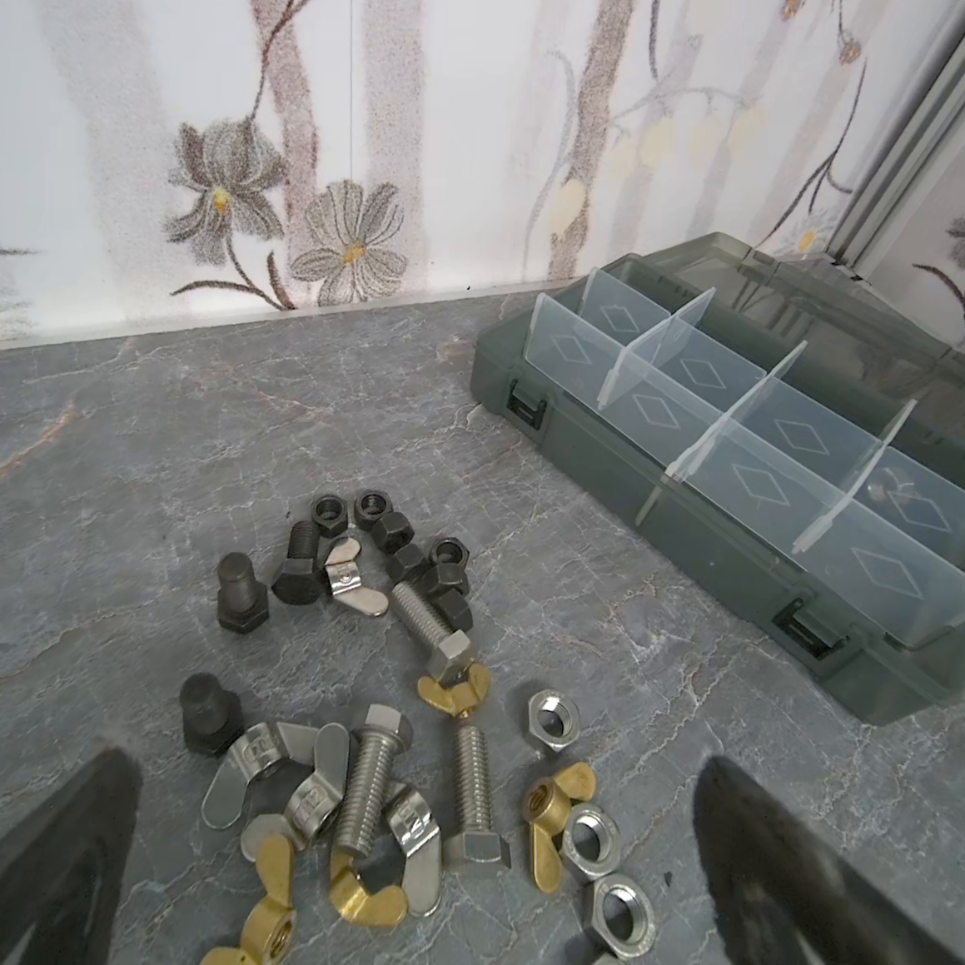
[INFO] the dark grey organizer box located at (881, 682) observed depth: 0.26 m
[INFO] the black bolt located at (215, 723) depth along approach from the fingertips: 0.10 m
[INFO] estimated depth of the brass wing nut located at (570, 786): 0.24 m
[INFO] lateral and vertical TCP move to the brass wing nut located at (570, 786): 0.07 m right, then 0.14 m down
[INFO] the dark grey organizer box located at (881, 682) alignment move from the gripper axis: 0.22 m right, then 0.12 m down
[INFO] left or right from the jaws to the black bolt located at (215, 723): left
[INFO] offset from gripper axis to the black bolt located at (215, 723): 0.08 m left, then 0.11 m down
